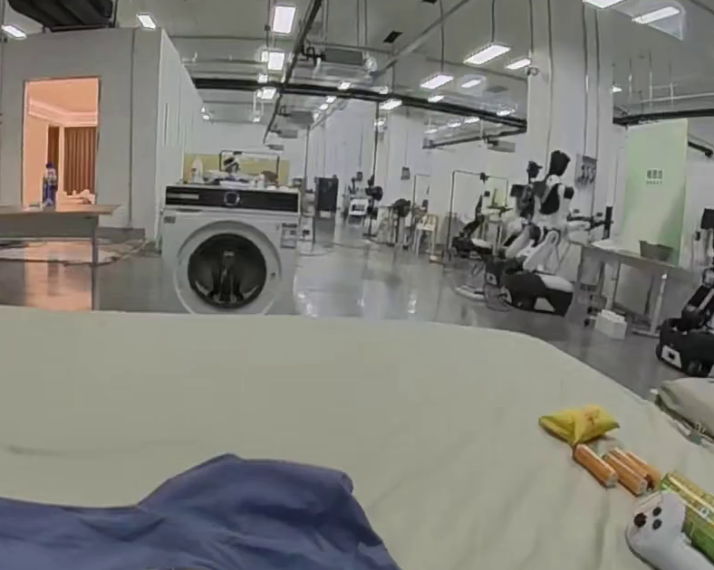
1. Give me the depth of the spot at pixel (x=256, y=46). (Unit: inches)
324.9
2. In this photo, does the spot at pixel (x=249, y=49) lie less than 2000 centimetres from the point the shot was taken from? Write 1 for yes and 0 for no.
1
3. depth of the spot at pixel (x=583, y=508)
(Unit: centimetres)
50.1
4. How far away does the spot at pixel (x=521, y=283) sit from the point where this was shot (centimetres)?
486.7
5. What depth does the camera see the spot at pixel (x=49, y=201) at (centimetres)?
206.9
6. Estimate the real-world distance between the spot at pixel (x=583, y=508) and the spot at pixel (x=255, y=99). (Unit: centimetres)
819.2
